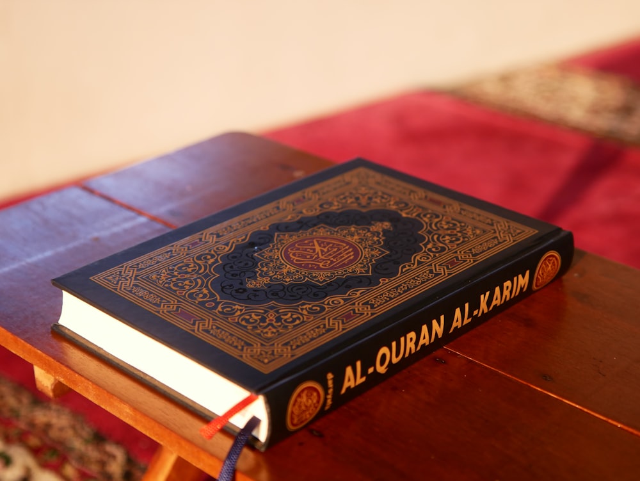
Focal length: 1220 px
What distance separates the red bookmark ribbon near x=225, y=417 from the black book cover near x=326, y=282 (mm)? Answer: 115 millimetres
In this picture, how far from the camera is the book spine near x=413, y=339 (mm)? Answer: 673 millimetres
